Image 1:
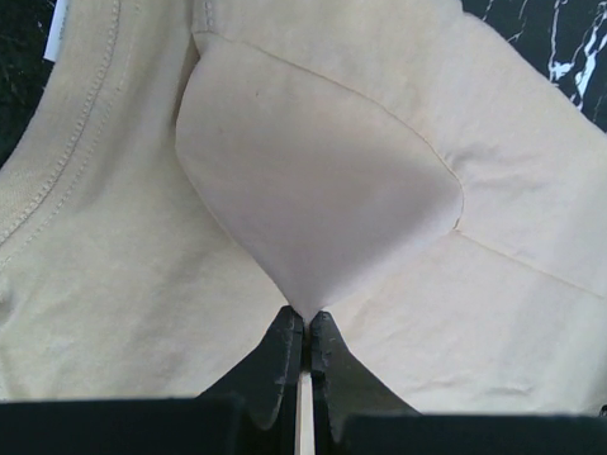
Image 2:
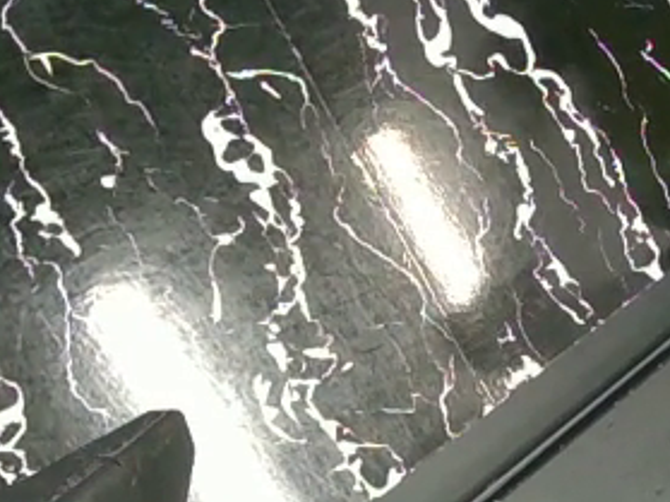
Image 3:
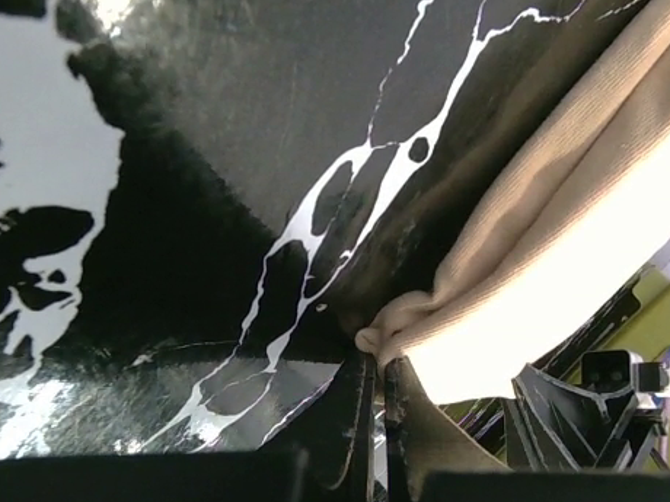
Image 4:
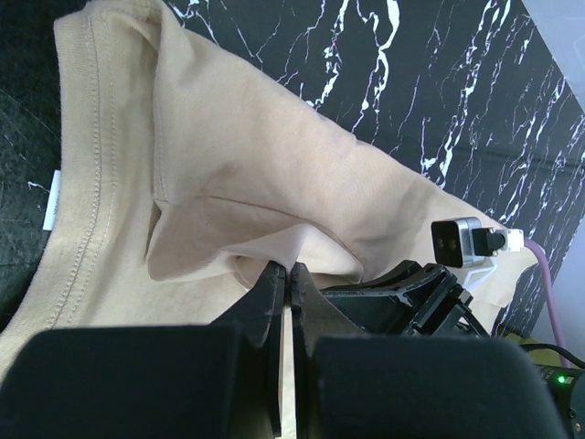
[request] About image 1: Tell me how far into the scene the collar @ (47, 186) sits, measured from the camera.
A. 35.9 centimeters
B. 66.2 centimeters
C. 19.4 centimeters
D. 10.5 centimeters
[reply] C.
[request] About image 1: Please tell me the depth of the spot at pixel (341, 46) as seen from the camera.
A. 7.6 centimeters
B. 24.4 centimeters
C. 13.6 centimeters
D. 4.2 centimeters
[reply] B.
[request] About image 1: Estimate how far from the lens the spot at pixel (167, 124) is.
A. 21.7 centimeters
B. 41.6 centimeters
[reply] A.
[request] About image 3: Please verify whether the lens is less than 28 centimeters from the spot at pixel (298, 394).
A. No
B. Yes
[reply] B.
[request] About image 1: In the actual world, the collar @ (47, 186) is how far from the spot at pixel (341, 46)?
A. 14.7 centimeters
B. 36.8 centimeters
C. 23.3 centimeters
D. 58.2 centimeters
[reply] A.
